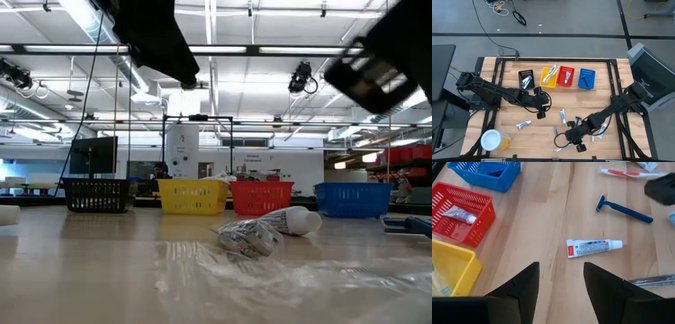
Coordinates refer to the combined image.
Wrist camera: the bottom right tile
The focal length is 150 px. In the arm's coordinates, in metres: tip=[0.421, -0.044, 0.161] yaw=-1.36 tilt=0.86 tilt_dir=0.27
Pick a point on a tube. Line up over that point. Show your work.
Tube: at (593, 246)
Where the gripper would land: (562, 301)
Offset right in the image ≈ 0.060 m
Offset up in the image ≈ 0.090 m
Image right, in the arm's axes = (cos(yaw), sin(yaw)) = (cos(-1.36), sin(-1.36)) = (0.209, -0.978)
Image up, in the arm's axes = (-sin(yaw), cos(yaw)) = (0.978, 0.209)
Move = offset right × image right + offset up × image up = 0.060 × (0.209, -0.978) + 0.090 × (0.978, 0.209) = (0.101, -0.040) m
New position = tip + move = (0.421, -0.044) + (0.101, -0.040) = (0.522, -0.084) m
Distance to move = √(0.101² + (-0.040)²) = 0.109 m
Already lined up (within 0.02 m)? 0.109 ≥ 0.02, so no
